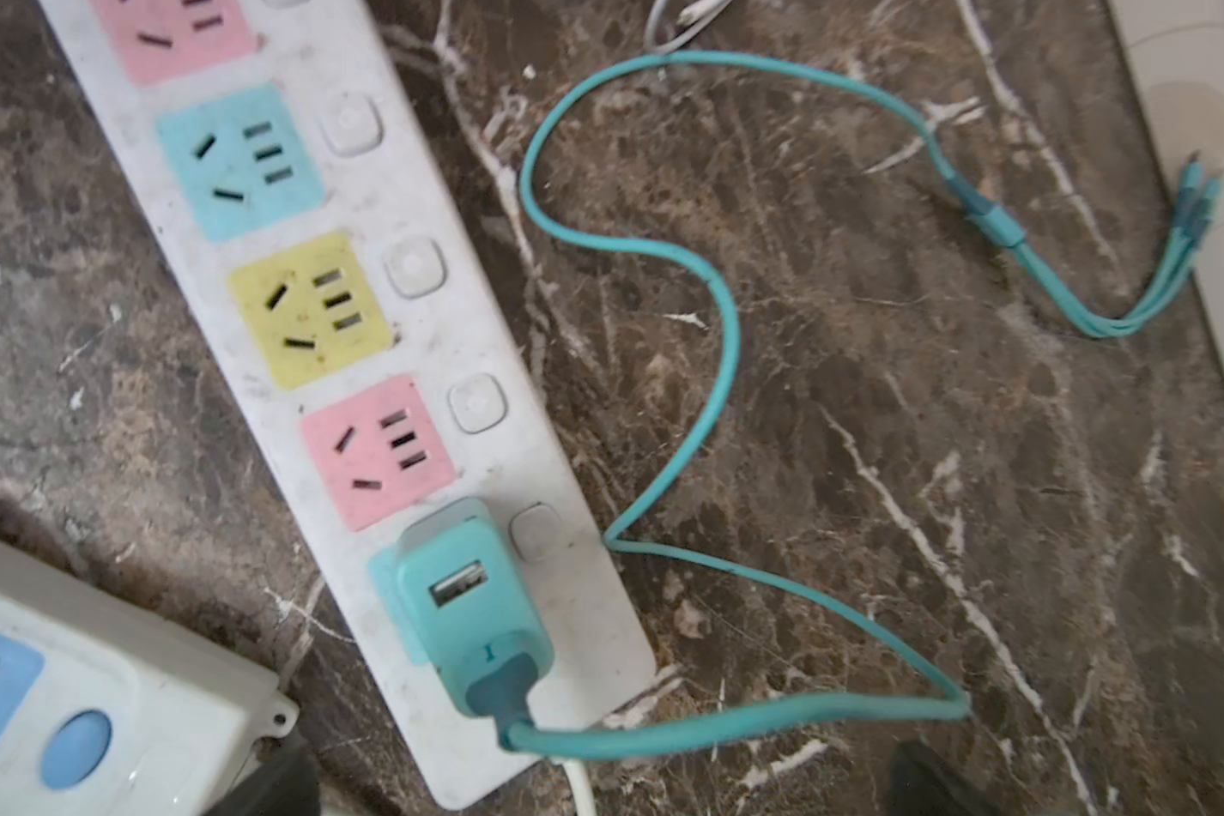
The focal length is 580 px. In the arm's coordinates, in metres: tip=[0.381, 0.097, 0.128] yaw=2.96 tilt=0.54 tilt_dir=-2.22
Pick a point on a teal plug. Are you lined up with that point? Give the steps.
Teal plug: at (469, 615)
Going straight down, the gripper lands at: (549, 681)
Gap right in the image ≈ -0.018 m
Gap up in the image ≈ 0.015 m
Image right, in the arm's axes = (cos(yaw), sin(yaw)) = (cos(2.96), sin(2.96)) = (-0.984, 0.181)
Image up, in the arm's axes = (-sin(yaw), cos(yaw)) = (-0.181, -0.984)
Move = gap right · image right + gap up · image up = -0.018 · (-0.984, 0.181) + 0.015 · (-0.181, -0.984) = (0.015, -0.018) m
New position = tip + move = (0.381, 0.097) + (0.015, -0.018) = (0.396, 0.079) m
Length of the move = √(0.015² + (-0.018)²) = 0.023 m
Lined up (within 0.02 m)? 0.023 ≥ 0.02, so no
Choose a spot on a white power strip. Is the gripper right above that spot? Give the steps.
White power strip: at (456, 331)
Going straight down, the gripper lands at: (549, 681)
Gap right in the image ≈ -0.020 m
Gap up in the image ≈ 0.084 m
Image right, in the arm's axes = (cos(yaw), sin(yaw)) = (cos(2.96), sin(2.96)) = (-0.984, 0.181)
Image up, in the arm's axes = (-sin(yaw), cos(yaw)) = (-0.181, -0.984)
Move = gap right · image right + gap up · image up = -0.020 · (-0.984, 0.181) + 0.084 · (-0.181, -0.984) = (0.004, -0.086) m
New position = tip + move = (0.381, 0.097) + (0.004, -0.086) = (0.385, 0.011) m
Length of the move = √(0.004² + (-0.086)²) = 0.086 m
Lined up (within 0.02 m)? 0.086 ≥ 0.02, so no
